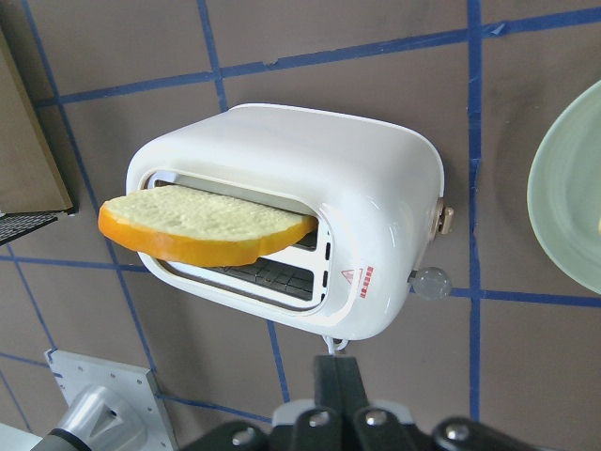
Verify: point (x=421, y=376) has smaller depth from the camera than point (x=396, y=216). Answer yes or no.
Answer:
no
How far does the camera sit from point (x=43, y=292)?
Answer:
approximately 0.74 m
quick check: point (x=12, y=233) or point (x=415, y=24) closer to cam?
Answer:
point (x=415, y=24)
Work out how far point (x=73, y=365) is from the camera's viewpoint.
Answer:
approximately 0.78 m
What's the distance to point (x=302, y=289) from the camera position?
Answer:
approximately 0.33 m
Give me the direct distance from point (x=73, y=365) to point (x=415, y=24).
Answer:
approximately 0.79 m
